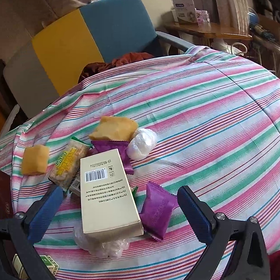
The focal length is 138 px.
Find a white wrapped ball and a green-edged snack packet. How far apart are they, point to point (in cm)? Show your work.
White wrapped ball: pixel (141, 143), depth ≈ 19.0 cm
Green-edged snack packet: pixel (69, 166), depth ≈ 23.8 cm
Gap in the image plane ≈ 12.9 cm
Depth gap = 23.8 − 19.0 = 4.8 cm
Straight-line distance = √(gap in the image plane² + depth gap²) = √(12.9² + 4.8²) = 13.8 cm
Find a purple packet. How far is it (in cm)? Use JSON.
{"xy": [157, 212], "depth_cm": 14.4}
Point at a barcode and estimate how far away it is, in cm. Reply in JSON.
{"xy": [96, 175], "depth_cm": 14.5}
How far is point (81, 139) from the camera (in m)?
0.29
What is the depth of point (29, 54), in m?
0.63
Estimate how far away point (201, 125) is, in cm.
21.3
